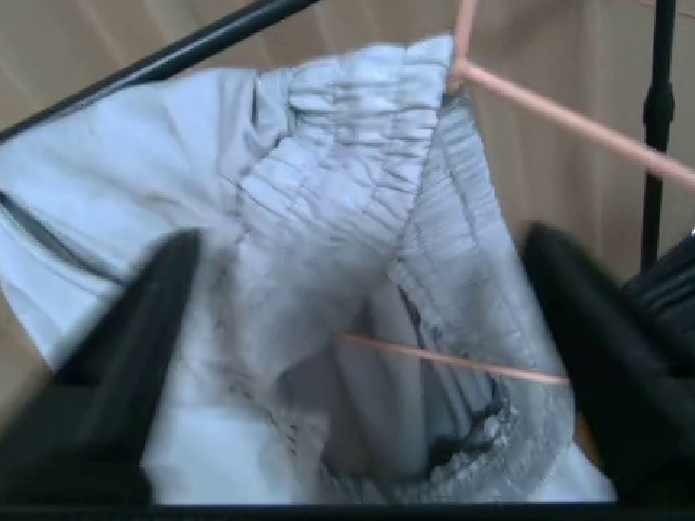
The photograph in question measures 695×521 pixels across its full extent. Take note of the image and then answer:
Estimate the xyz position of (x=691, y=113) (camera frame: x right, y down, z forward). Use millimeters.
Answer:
(668, -286, 938)

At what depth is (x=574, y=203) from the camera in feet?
3.133

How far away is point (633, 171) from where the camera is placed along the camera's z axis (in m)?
0.972

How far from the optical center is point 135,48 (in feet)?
1.616

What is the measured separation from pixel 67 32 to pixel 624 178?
3.235 feet

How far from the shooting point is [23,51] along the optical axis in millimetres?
473

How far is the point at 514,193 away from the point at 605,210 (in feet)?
0.887

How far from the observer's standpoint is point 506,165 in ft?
2.729

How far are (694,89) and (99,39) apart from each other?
1010mm

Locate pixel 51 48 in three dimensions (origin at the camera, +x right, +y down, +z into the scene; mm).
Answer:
(-316, -227, 484)

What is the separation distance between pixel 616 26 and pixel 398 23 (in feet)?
1.292

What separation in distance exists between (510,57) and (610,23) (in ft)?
0.620

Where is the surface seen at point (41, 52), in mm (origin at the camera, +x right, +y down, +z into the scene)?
(-326, -221, 482)

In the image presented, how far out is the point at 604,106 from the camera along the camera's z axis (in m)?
0.850

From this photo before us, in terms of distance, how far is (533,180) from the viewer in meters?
0.879

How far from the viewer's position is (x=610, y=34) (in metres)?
0.770

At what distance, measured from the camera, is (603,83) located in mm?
820

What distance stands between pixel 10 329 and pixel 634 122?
1.106m
